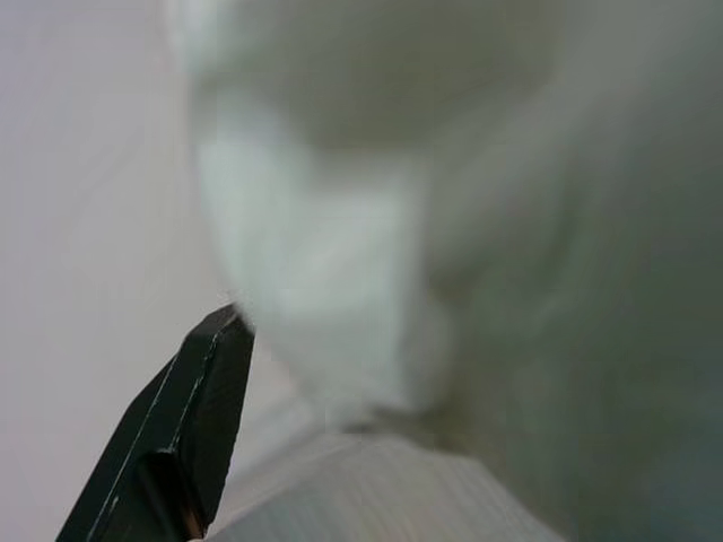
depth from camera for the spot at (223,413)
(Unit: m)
0.088 m

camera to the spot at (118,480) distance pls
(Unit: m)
0.067 m

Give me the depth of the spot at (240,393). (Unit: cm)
9.8 cm

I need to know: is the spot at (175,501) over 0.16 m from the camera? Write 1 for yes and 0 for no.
0

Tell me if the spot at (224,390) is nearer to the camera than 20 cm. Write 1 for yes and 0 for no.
1

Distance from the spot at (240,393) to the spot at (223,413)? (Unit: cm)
1.0 cm

